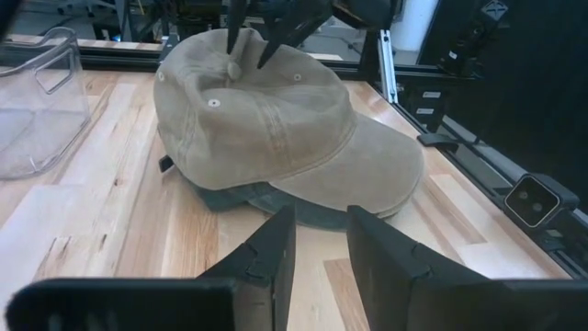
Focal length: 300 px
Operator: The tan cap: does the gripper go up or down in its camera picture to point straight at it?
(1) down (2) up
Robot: 2
